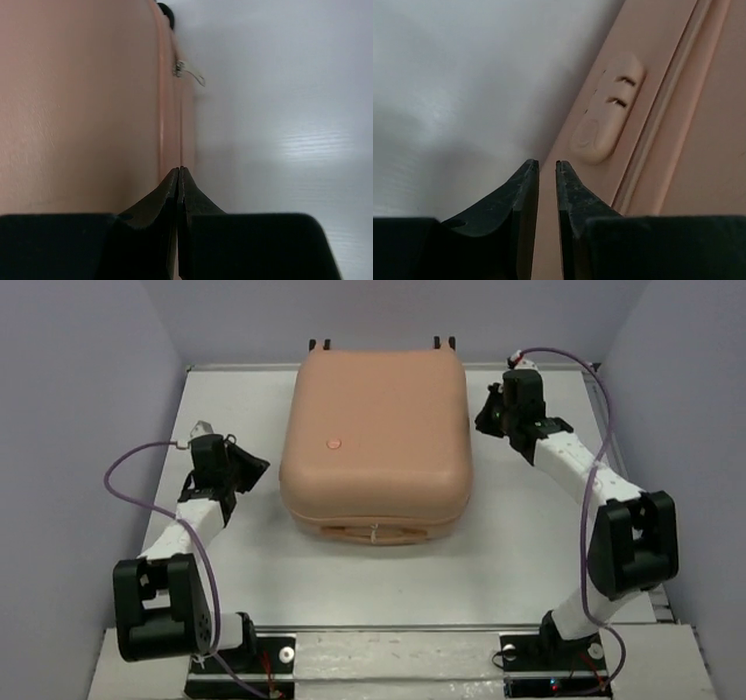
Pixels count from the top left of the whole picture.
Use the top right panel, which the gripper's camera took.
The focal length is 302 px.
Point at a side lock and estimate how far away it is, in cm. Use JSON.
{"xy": [609, 121], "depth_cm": 18.0}
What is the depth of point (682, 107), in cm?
16.0
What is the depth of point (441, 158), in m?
0.20
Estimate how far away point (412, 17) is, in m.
0.18
